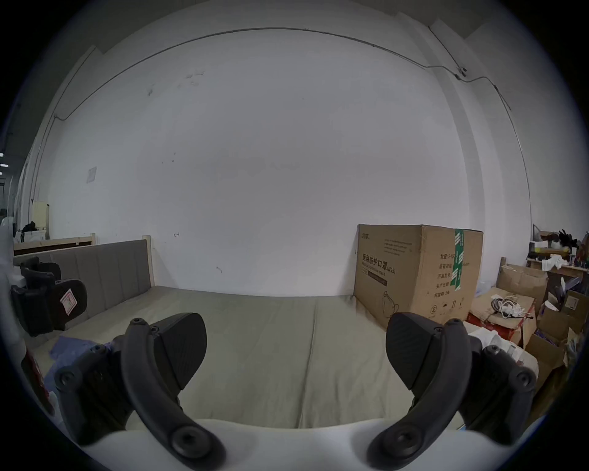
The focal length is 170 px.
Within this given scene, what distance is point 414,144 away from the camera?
108.9 centimetres

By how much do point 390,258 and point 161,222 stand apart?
4.849 feet

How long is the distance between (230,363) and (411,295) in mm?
713

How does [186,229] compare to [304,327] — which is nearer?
[304,327]

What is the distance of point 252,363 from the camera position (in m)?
0.475

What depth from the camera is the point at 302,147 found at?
1.078m

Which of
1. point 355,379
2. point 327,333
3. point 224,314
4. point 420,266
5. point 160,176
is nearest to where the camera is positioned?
point 355,379

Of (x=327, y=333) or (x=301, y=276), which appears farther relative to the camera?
(x=301, y=276)

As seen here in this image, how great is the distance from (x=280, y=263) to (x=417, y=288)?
80.1cm

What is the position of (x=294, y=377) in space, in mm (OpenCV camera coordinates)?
(1, 439, 422)

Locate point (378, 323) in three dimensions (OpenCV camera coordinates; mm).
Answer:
(425, 443, 749)

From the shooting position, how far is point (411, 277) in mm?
584

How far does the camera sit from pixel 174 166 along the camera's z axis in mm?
1020

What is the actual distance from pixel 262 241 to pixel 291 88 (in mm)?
1202

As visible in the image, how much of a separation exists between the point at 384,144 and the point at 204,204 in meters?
1.374

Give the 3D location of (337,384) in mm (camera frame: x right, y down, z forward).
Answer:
(130, 446, 389)

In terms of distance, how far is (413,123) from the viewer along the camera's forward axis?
107.0 cm

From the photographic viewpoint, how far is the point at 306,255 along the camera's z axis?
1.124m

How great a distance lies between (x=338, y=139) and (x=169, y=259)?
149.1cm

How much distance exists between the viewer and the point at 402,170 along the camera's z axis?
110.9cm

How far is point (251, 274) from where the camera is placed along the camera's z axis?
1.103m

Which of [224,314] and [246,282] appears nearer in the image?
[224,314]

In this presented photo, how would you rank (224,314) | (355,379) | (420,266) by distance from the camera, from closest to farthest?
(355,379) → (420,266) → (224,314)
